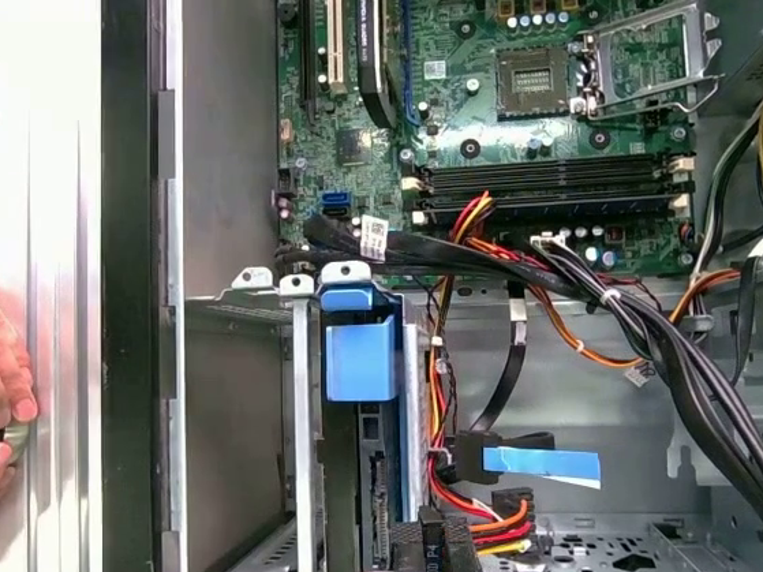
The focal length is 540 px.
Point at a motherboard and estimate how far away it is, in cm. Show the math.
Pixel: (421, 105)
Opposite edges: (280, 137), (692, 137)
Size in pixels = 692 - 280 = 412 px
True size: about 24.3 cm
Depth = focal length * true size / size in pixels = 540 * 24.3 / 412 = 31.8 cm
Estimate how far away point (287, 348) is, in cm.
34.7
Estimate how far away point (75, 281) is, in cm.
37.7
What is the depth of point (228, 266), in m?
0.265
